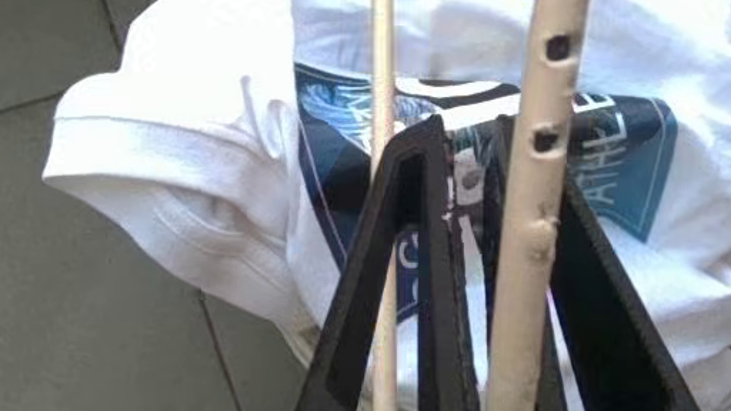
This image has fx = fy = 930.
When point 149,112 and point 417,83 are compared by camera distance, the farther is point 417,83.
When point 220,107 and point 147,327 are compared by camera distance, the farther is point 147,327.
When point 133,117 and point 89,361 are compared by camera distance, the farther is point 89,361.
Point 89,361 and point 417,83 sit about 0.44 m from each other.
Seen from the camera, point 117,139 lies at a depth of 0.31 m.
